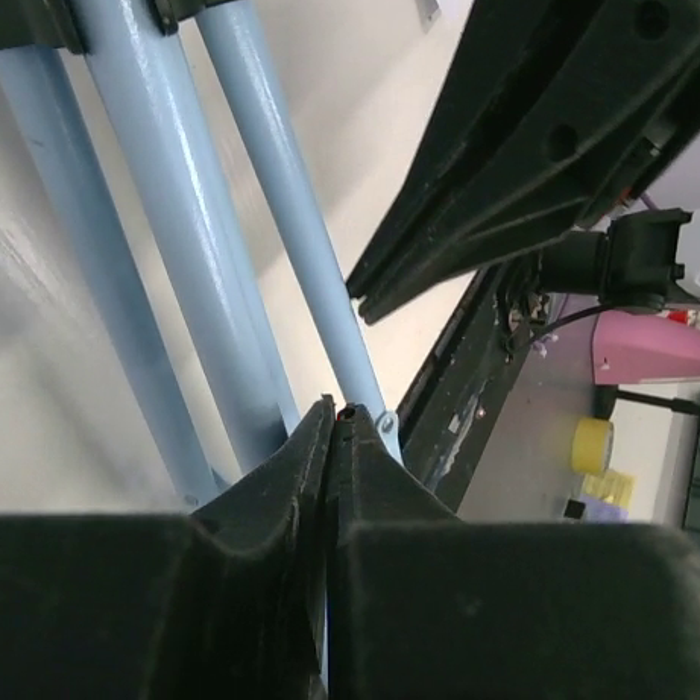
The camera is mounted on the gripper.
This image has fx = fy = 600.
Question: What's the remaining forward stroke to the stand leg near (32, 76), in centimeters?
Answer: 3.5 centimeters

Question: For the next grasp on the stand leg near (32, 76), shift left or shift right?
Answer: Left

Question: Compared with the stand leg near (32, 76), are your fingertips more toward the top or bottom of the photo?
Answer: Bottom

